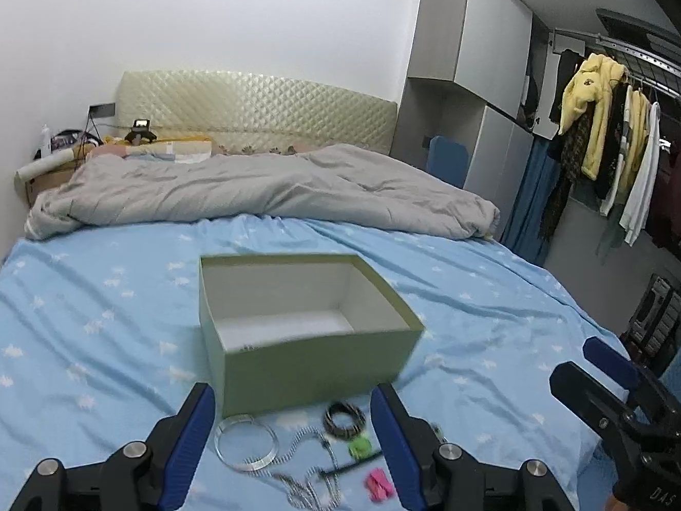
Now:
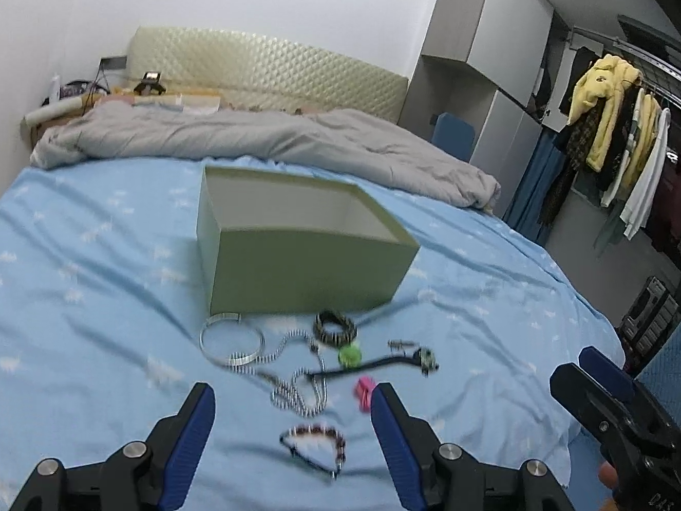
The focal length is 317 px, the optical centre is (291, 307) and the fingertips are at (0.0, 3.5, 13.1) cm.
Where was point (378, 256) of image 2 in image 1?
[384, 344]
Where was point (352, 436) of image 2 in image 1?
out of view
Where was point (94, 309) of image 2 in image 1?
[108, 416]
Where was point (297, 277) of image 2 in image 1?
[305, 377]
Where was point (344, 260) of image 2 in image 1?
[351, 355]
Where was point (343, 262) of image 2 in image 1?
[350, 357]
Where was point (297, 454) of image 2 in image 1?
out of view
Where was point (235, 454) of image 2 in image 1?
out of view
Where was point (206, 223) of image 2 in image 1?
[208, 322]
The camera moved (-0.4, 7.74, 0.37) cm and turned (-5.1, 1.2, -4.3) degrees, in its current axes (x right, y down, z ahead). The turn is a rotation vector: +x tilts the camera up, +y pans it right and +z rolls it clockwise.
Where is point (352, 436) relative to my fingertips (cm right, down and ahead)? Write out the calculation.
Match in image 1: out of view, so can't triangulate
Estimated depth ~ 25.3 cm
Right of the camera ~ 5.2 cm
Down from the camera ~ 11.1 cm
From the fingertips = (right, down, depth) - fingertips = (5.2, 11.1, 25.3) - (0.0, 3.5, 13.1) = (5.2, 7.6, 12.2) cm
Would closing now pinch that exact spot? no
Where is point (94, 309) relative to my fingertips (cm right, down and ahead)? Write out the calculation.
Match in image 1: (108, 416)
Lens distortion: too large to triangulate
Estimated depth ~ 29.3 cm
Right of the camera ~ -21.3 cm
Down from the camera ~ 0.2 cm
From the fingertips = (right, down, depth) - fingertips = (-21.3, 0.2, 29.3) - (0.0, 3.5, 13.1) = (-21.3, -3.3, 16.2) cm
Would closing now pinch that exact spot? no
